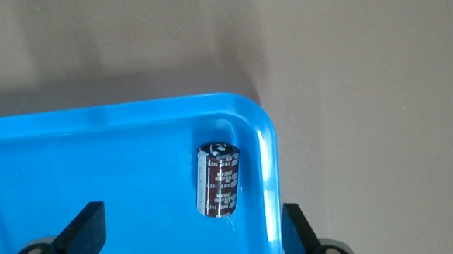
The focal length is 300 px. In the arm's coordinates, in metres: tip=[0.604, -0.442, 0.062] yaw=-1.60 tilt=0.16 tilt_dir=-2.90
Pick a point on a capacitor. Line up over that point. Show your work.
Capacitor: pixel (218, 157)
Where the gripper would land: (195, 178)
Offset right in the image ~ 0.015 m
Offset up in the image ~ 0.018 m
Image right, in the arm's axes = (cos(yaw), sin(yaw)) = (cos(-1.60), sin(-1.60)) = (-0.029, -1.000)
Image up, in the arm's axes = (-sin(yaw), cos(yaw)) = (1.000, -0.029)
Move = offset right * image right + offset up * image up = 0.015 * (-0.029, -1.000) + 0.018 * (1.000, -0.029) = (0.018, -0.016) m
Target = tip + move = (0.604, -0.442) + (0.018, -0.016) = (0.622, -0.458) m
Length of the move = sqrt(0.018**2 + (-0.016)**2) = 0.024 m
Lined up to begin with (within 0.02 m)? 0.024 >= 0.02, so no
